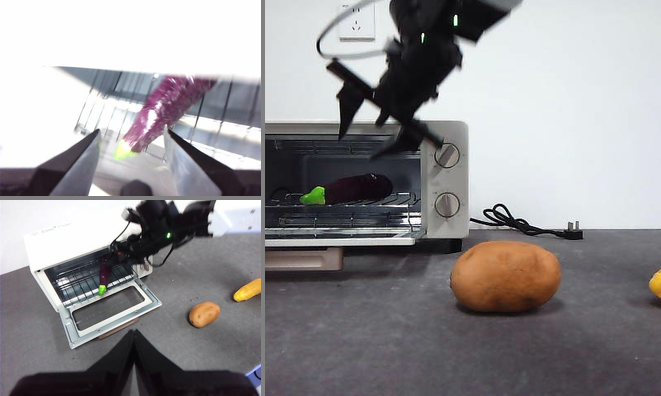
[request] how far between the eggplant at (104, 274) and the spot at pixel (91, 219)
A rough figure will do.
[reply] 20 centimetres
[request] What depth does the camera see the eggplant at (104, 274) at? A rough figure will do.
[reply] 57 centimetres
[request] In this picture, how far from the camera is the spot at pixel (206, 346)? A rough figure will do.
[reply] 51 centimetres
